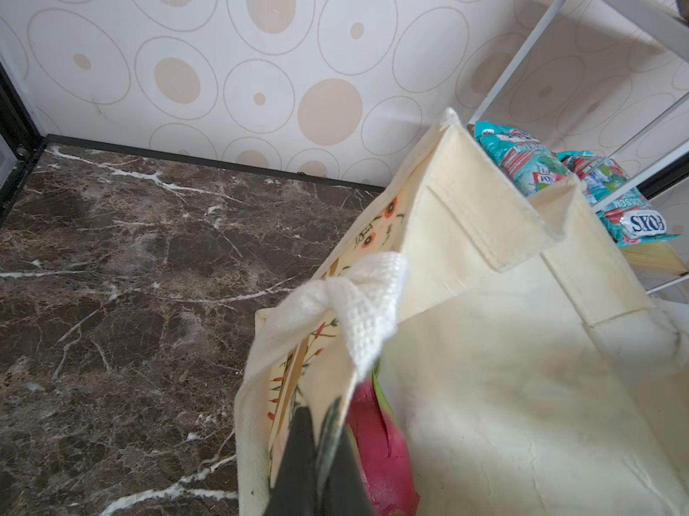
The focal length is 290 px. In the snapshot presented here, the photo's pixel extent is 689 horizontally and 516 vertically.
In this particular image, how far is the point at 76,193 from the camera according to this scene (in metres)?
0.341

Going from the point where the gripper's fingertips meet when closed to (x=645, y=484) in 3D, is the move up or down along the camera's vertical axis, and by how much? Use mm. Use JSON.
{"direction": "down", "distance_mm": 76}

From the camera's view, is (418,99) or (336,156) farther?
(336,156)

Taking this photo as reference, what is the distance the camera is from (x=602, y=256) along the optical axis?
176mm

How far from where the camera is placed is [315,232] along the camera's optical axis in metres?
0.450

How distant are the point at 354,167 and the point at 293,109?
6.29 inches

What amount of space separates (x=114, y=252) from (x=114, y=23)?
9.94 inches

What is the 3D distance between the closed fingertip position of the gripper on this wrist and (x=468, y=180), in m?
0.114

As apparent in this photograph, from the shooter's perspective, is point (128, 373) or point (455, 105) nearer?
point (128, 373)

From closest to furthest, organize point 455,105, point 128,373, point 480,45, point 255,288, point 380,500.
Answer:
point 380,500 → point 128,373 → point 255,288 → point 480,45 → point 455,105

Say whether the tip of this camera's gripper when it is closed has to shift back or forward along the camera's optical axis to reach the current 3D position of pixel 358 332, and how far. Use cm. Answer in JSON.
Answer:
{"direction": "back", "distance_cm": 1.8}

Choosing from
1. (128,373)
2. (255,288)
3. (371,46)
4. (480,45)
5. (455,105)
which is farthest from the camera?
(455,105)

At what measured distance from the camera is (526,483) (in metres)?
0.220

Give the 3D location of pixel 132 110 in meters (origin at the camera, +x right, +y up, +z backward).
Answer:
(-0.310, 0.201, -0.391)

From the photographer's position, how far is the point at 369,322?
0.248 feet

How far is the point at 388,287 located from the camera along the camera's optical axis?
8.2cm

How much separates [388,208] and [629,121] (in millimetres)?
718

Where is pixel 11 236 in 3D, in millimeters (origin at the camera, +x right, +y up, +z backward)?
(-378, 23, -290)

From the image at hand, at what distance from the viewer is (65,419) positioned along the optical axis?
9.28 inches

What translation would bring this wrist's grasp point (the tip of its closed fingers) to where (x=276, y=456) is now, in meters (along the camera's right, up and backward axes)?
(-0.014, -0.015, -0.007)

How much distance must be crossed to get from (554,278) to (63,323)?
427 millimetres

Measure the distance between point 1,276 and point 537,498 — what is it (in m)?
0.518

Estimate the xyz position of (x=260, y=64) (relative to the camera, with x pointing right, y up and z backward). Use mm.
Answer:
(-116, 246, -383)

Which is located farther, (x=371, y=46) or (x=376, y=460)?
(x=371, y=46)

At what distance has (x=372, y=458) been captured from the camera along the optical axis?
0.760ft

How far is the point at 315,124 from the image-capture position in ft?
1.544

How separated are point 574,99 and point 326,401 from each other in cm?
66.1
